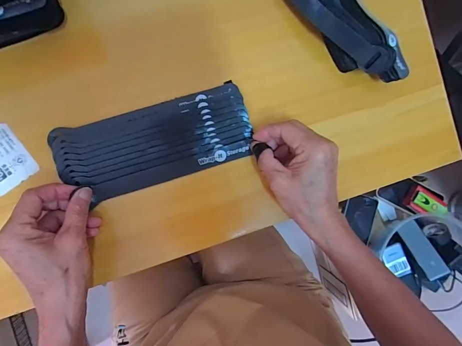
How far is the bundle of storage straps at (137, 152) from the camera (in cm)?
30.7
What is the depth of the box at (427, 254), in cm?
62.1
